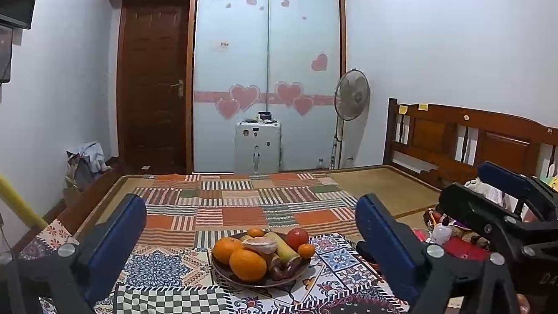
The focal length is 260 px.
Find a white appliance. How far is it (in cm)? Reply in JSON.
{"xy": [256, 141], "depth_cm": 204.5}
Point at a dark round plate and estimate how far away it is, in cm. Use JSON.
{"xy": [222, 271], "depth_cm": 41.1}
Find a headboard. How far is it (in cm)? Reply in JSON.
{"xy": [453, 139], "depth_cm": 115.8}
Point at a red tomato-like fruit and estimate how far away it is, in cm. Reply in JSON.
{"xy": [296, 237], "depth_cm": 47.1}
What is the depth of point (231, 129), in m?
2.390
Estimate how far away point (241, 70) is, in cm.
234.6
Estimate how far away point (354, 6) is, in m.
2.206
